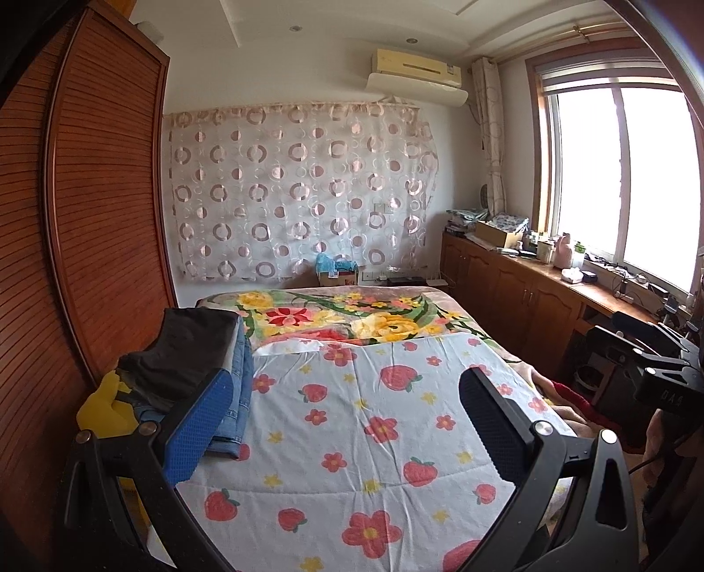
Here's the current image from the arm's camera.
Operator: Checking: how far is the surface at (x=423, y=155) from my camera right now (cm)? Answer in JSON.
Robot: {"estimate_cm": 187.5}
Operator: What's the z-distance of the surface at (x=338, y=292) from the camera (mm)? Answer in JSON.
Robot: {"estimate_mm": 1507}
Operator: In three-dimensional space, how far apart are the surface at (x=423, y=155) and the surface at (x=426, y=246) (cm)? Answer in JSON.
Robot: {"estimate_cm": 76.0}
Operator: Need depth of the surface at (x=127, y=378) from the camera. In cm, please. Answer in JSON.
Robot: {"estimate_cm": 26.1}
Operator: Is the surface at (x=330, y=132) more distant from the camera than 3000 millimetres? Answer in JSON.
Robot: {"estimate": false}
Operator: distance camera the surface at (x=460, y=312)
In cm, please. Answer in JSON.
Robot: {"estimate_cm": 130.3}
